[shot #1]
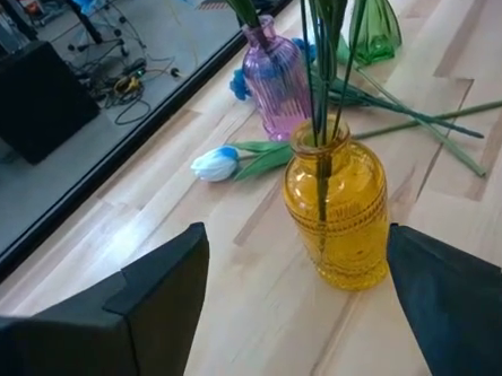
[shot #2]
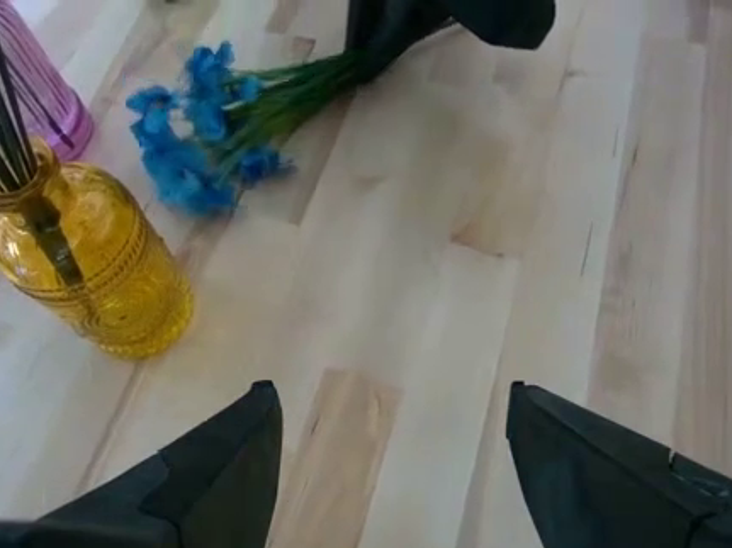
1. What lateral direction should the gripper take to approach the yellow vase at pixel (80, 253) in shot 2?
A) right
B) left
B
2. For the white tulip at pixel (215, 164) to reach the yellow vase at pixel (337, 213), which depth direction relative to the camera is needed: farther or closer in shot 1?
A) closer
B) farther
A
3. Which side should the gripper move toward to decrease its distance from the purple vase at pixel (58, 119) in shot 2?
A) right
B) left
B
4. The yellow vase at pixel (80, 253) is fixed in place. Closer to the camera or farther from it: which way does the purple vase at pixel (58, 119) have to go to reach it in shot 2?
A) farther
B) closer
B
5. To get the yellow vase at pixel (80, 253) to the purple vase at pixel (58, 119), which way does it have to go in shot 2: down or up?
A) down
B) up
B
